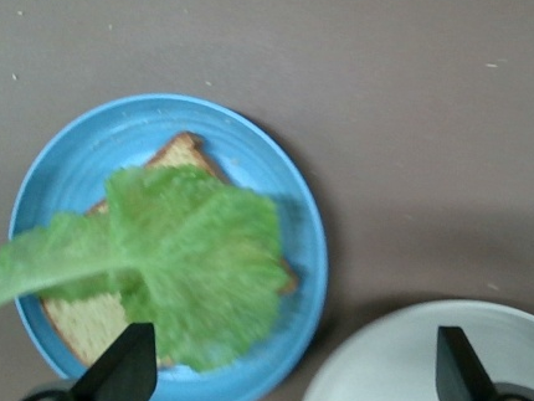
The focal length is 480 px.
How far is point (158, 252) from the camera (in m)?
0.268
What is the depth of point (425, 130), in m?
0.296
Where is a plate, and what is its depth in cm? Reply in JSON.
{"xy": [118, 135], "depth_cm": 30.4}
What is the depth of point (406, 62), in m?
0.296
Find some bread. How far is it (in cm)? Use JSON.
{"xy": [87, 324], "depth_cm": 29.8}
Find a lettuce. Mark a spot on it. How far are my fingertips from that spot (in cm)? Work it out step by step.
Where the fingertips would meet: pixel (300, 337), depth ≈ 16.4 cm
Lettuce: pixel (184, 243), depth ≈ 26.8 cm
Ahead = object depth - fingertip depth = 26.8 - 16.4 = 10.4 cm
Right of the fingertips ≈ -7.2 cm
Down from the fingertips ≈ -1.4 cm
Straight-line distance = √(ahead² + right² + down²) = √(10.4² + (-7.2)² + (-1.4)²) = 12.7 cm
